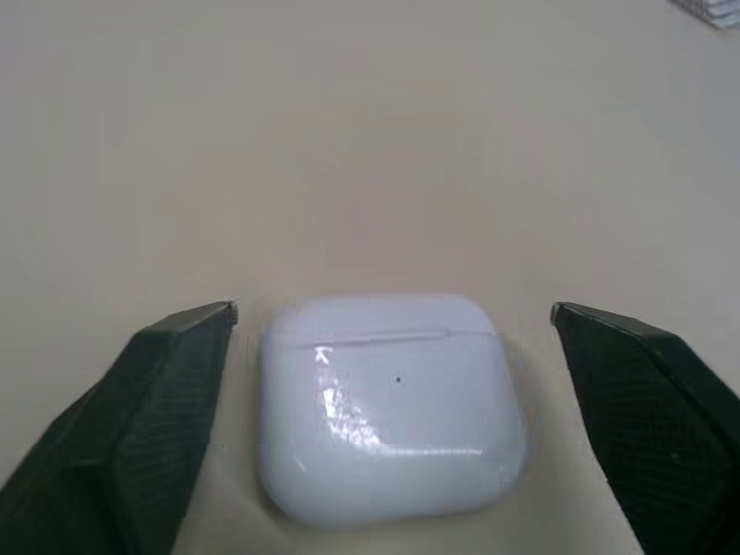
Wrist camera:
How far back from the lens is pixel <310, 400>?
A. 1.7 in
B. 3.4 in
B.
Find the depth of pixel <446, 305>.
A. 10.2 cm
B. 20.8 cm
A.
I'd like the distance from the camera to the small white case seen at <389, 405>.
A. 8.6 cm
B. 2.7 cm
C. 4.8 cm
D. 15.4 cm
A.
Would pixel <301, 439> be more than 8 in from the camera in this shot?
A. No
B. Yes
A.
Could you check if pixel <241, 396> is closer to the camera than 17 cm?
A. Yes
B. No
A.
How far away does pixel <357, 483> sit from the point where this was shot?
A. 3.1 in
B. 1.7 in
A.
